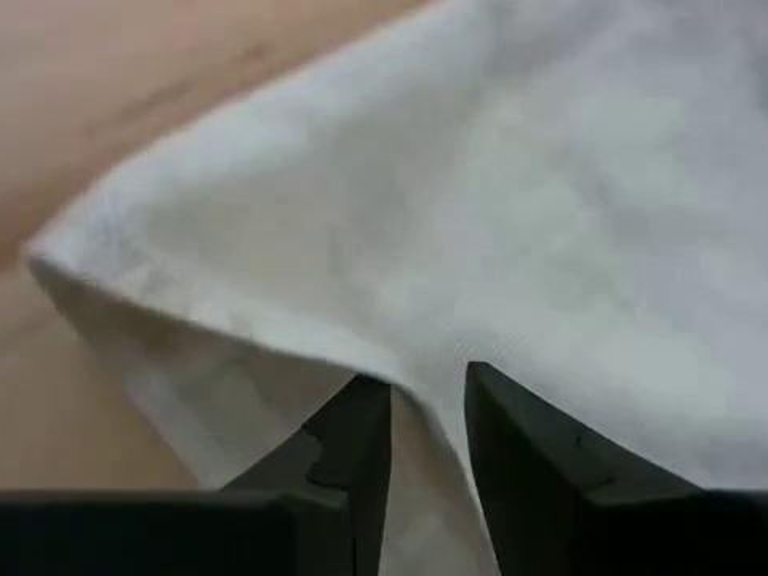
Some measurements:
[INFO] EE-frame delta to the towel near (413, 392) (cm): left 0.1, down 2.2 and forward 3.2
